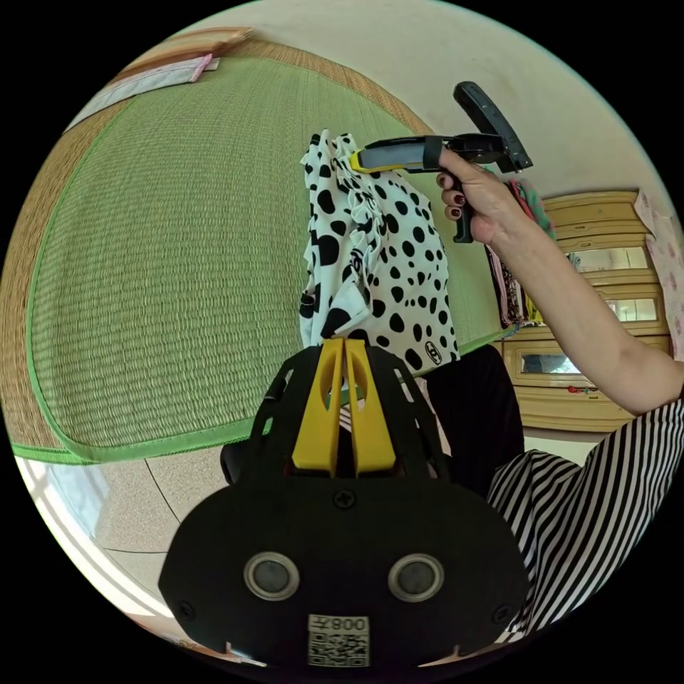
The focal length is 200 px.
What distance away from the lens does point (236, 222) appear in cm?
15.9

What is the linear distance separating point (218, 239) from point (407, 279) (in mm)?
254

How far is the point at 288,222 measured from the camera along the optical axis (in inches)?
7.63

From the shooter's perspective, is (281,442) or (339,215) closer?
(281,442)

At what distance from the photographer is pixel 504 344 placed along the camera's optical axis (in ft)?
4.701

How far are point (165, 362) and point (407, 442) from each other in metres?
0.181

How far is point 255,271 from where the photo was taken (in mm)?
172

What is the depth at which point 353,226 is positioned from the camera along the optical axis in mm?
217

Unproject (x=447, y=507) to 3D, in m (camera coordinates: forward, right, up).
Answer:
(0.042, 0.030, -0.046)

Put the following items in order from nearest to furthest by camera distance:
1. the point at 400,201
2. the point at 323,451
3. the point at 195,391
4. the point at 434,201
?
the point at 323,451
the point at 195,391
the point at 400,201
the point at 434,201

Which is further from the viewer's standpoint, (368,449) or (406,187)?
(406,187)

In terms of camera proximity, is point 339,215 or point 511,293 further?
point 511,293

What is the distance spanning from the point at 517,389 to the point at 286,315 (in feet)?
6.359

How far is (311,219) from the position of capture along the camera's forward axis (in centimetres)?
20.4

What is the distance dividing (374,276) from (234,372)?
0.191 metres

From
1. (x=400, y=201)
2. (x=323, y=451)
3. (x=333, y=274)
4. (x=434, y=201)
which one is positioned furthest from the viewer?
(x=434, y=201)

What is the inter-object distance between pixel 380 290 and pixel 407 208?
0.585 ft

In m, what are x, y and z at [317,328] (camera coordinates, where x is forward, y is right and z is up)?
(0.186, -0.026, 0.020)

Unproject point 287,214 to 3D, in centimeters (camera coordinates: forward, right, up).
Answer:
(19.3, -6.6, 15.4)

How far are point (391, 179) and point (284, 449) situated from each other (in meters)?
0.387

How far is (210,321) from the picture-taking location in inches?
5.85

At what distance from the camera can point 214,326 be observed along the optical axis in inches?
5.93

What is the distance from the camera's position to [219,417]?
0.147 meters
